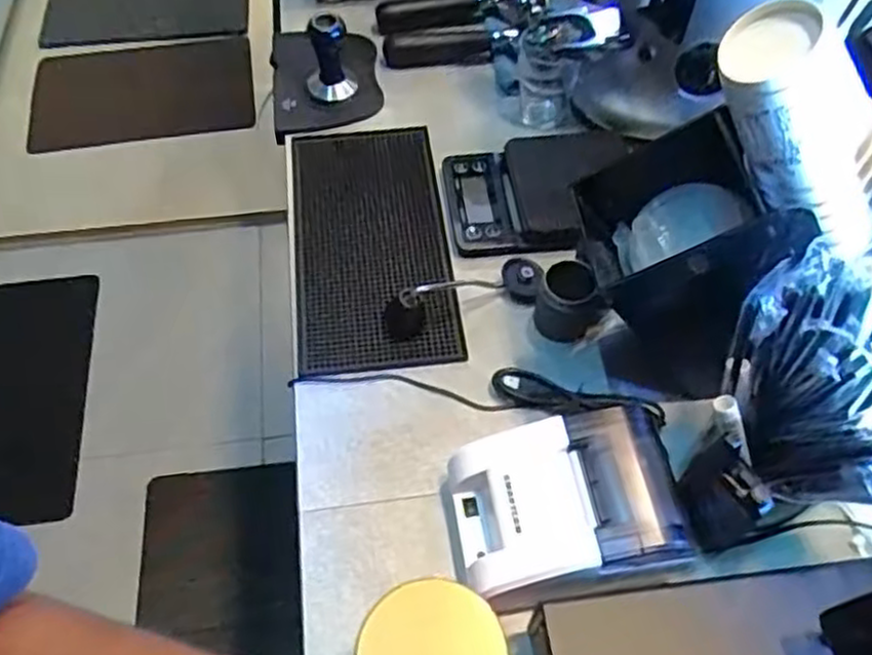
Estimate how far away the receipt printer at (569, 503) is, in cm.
54.1
